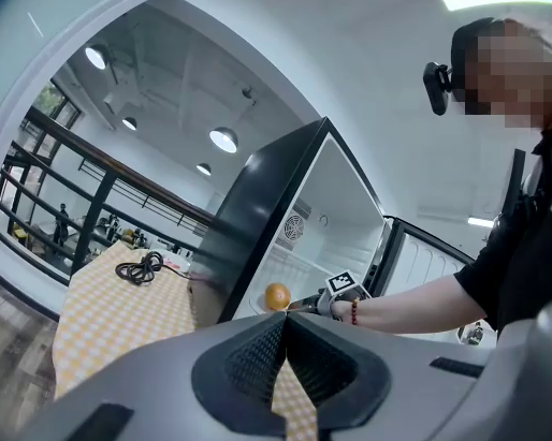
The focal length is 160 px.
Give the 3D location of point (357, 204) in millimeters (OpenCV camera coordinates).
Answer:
(249, -52, 466)

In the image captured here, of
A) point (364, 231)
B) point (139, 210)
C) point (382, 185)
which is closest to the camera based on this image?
point (364, 231)

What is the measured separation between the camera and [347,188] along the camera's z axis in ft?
1.38

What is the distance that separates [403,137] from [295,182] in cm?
329.8

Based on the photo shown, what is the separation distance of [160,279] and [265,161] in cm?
42.2

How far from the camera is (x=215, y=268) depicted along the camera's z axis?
321 millimetres

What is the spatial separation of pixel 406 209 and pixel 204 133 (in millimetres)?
4921

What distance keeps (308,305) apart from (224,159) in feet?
15.15

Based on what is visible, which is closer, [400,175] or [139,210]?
[400,175]

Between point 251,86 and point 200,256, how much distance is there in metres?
2.92

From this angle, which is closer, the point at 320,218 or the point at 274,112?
the point at 320,218

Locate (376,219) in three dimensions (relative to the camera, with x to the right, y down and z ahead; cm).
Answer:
(33.4, -0.7, 48.6)

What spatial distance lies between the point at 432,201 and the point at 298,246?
14.305ft

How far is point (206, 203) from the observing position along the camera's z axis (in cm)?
469.1

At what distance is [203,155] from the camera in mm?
4221

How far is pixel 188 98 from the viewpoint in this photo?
2710 mm

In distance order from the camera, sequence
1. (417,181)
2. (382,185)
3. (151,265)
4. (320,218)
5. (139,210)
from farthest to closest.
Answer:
(139,210) > (417,181) > (382,185) > (320,218) > (151,265)

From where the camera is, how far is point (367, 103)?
168.0 centimetres

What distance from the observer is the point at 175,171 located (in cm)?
405.2

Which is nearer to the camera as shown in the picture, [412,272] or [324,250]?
[412,272]

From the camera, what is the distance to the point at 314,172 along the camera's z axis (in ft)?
1.39

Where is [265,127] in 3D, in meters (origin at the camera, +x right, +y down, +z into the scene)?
(-0.213, -1.866, 3.010)

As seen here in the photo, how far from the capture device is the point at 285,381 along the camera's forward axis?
0.22 meters
